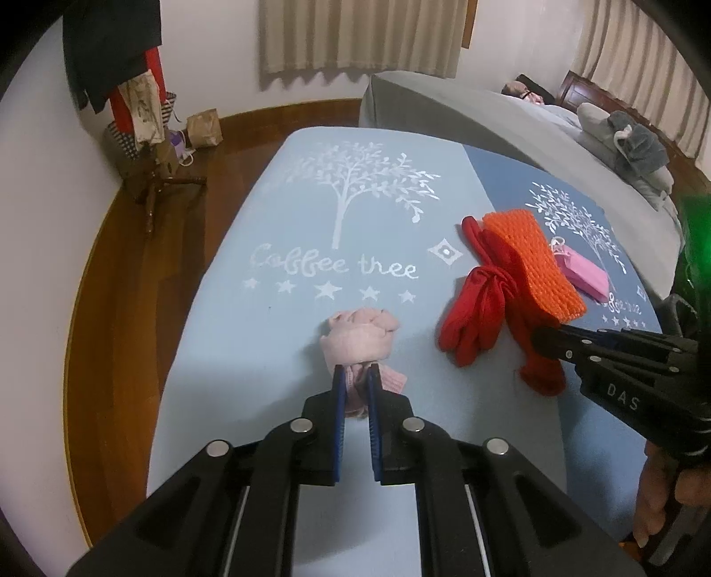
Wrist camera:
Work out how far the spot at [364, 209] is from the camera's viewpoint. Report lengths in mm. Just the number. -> 251
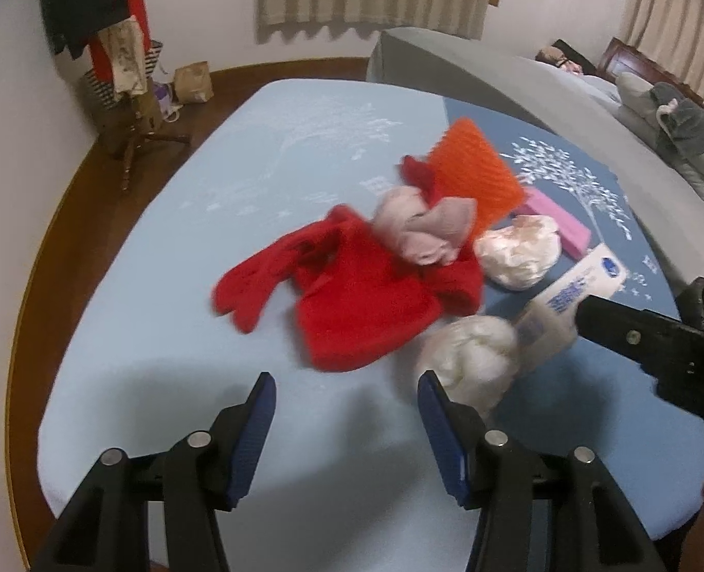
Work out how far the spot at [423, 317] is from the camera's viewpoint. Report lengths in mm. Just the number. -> 176
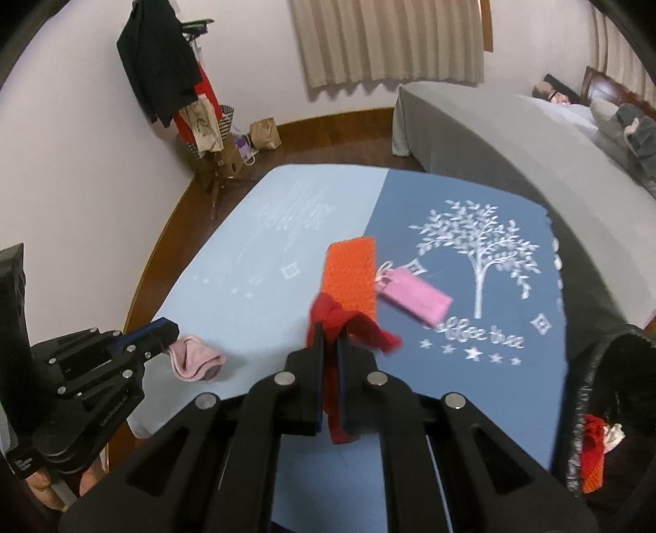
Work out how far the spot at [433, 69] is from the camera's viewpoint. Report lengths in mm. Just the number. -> 1431
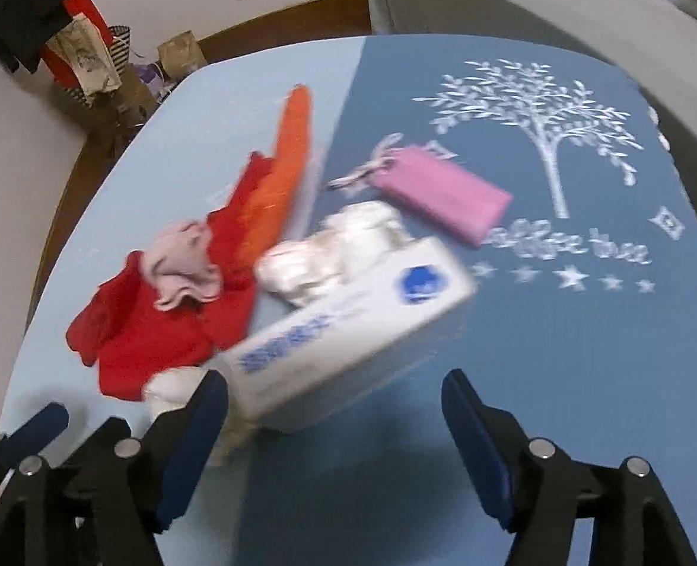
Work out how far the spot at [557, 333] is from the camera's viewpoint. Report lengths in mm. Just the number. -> 173
